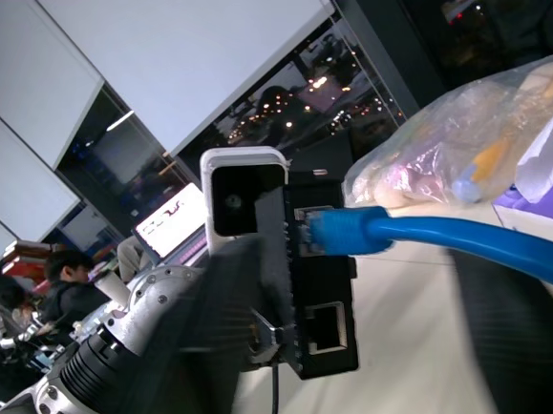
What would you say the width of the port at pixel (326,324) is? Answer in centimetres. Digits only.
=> 1.3
